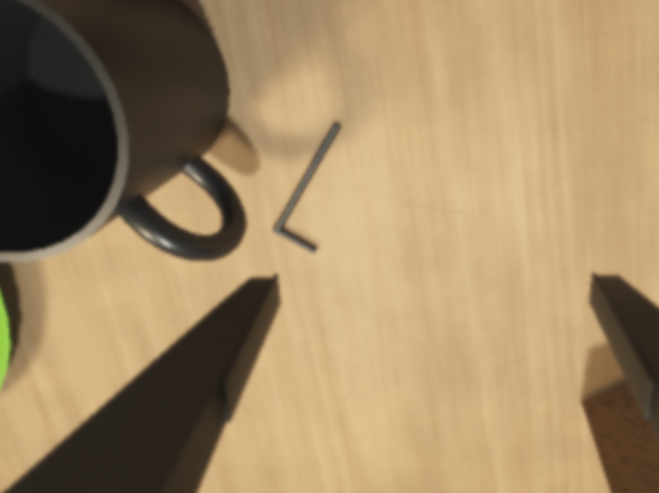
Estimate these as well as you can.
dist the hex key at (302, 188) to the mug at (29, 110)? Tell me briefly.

Looks like 12 cm.

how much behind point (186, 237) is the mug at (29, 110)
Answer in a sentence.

I'd say 6 cm.

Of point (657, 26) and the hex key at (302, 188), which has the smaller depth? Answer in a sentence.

Point (657, 26) is closer.

